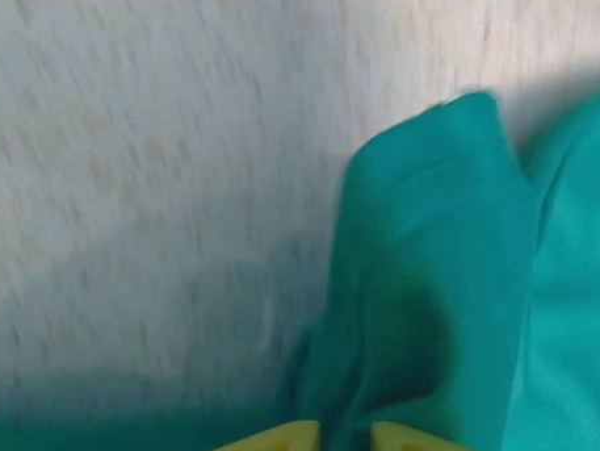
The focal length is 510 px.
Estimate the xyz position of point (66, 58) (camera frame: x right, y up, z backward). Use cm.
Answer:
(-8.1, 5.8, -18.9)

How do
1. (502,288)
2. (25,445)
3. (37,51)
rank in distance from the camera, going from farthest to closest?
(37,51) → (25,445) → (502,288)

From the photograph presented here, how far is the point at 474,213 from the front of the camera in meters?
0.118

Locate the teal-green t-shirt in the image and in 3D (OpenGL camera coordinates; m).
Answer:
(444,275), at (0.032, -0.011, -0.112)

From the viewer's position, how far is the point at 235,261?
7.29 inches

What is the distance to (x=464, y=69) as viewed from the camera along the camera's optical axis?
0.695ft

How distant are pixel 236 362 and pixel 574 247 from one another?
14.4 cm

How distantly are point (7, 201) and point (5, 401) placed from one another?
0.065m

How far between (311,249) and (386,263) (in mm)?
76

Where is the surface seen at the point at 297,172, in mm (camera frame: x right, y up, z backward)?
(-1, 19, -194)

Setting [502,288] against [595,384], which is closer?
[502,288]

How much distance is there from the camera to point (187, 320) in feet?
0.589

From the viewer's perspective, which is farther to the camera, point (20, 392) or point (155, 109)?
point (155, 109)

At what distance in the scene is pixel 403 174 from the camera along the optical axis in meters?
0.123

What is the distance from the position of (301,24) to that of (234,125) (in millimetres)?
49

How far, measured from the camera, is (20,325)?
17.2 centimetres

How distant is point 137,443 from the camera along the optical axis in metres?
0.170

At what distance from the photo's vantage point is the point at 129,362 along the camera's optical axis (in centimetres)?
17.5
